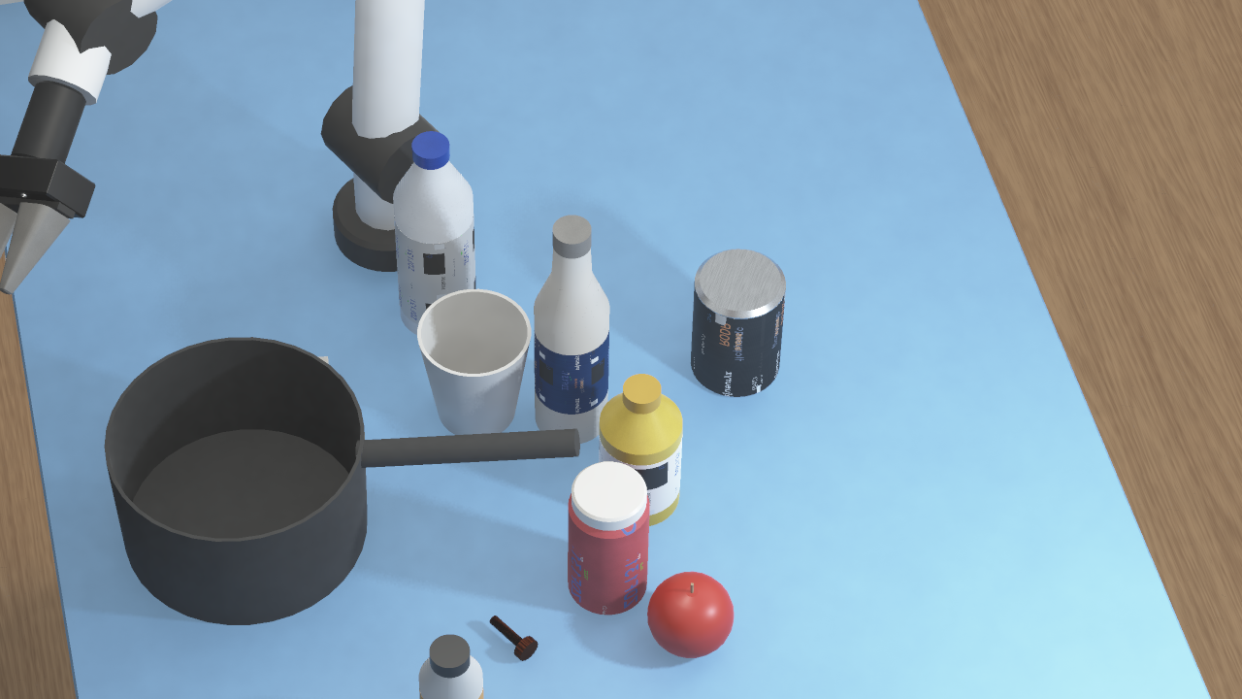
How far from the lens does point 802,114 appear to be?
114.05 inches

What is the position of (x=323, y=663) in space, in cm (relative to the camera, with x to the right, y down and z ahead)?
(-23.0, 24.3, 251.9)

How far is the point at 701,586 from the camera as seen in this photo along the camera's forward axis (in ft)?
8.19

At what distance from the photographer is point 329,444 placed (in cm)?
263.4

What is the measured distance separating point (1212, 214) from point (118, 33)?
189.9 centimetres

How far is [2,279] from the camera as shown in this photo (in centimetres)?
248.2

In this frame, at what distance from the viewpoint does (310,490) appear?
261.9cm

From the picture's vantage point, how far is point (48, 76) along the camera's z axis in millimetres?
2511

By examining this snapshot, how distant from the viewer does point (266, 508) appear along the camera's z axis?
2.61 metres

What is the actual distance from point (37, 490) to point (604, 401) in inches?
51.42

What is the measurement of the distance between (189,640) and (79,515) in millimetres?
155

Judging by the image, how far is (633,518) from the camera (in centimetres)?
246.2

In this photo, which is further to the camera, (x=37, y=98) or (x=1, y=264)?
(x=1, y=264)

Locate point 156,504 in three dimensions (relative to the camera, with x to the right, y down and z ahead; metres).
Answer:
(-0.372, 0.124, 2.609)

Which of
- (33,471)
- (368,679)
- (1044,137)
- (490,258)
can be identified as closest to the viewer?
(368,679)

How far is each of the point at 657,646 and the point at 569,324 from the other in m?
0.26

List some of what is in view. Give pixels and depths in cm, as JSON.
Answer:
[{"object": "jar", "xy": [607, 538], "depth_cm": 246.6}, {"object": "bottle", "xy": [645, 440], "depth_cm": 253.0}]

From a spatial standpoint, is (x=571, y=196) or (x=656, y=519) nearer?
(x=656, y=519)
